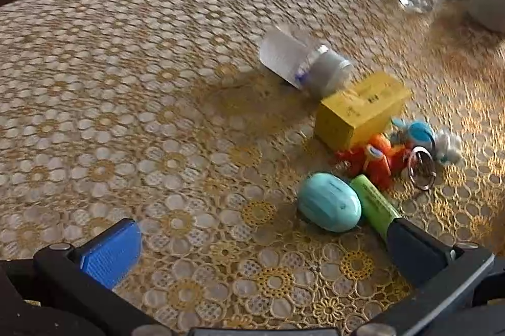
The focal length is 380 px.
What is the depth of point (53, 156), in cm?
24.3
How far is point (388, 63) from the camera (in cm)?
34.3
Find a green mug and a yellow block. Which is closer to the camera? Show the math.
Green mug: pixel (502, 5), depth ≈ 38.0 cm
Yellow block: pixel (360, 111), depth ≈ 24.9 cm
Compare the depths: 24.9 < 38.0
Answer: yellow block
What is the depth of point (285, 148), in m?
0.26
